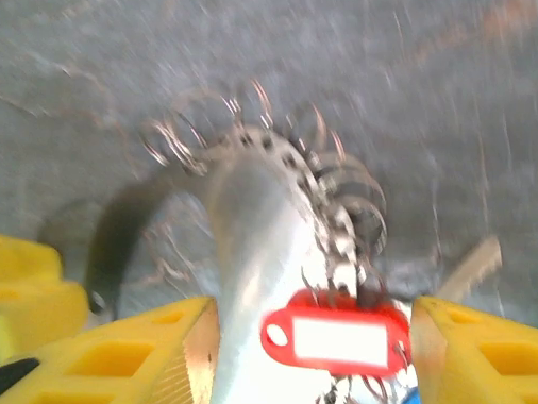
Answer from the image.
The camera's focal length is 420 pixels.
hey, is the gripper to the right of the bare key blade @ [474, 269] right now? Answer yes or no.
No.
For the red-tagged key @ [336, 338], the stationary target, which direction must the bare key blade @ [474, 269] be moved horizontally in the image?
left
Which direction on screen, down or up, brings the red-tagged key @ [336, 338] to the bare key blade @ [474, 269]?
up
